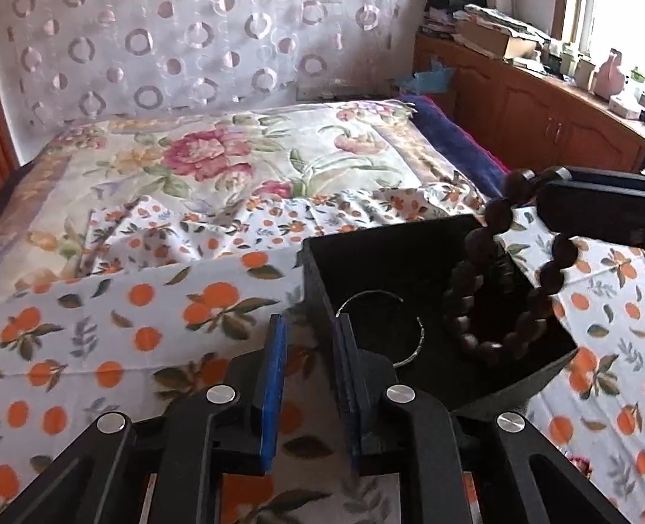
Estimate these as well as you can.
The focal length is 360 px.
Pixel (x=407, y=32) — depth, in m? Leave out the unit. 1.795
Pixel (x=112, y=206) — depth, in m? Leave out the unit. 0.755
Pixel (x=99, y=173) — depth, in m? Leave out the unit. 0.848
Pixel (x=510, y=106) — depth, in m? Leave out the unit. 1.365
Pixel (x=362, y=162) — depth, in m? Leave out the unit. 0.947
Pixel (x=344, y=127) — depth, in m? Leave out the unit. 1.116
